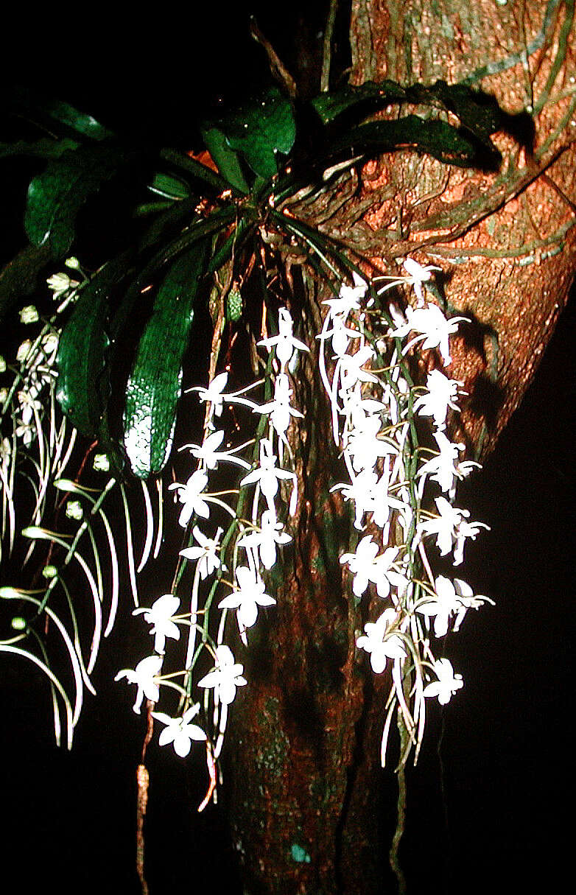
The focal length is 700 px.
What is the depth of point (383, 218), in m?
0.474
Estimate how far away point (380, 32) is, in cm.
44.6
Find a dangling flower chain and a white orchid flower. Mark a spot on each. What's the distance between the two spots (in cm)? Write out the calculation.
Dangling flower chain: pixel (400, 491), depth ≈ 43.6 cm
White orchid flower: pixel (429, 329), depth ≈ 40.2 cm
Offset in the image plane ≈ 9.6 cm
Depth offset = 43.6 − 40.2 = 3.4 cm
Distance = √(offset in the image plane² + depth offset²) = √(9.6² + 3.4²) = 10.2 cm
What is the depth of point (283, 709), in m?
0.533
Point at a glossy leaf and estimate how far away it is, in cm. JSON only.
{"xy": [162, 366], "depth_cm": 39.5}
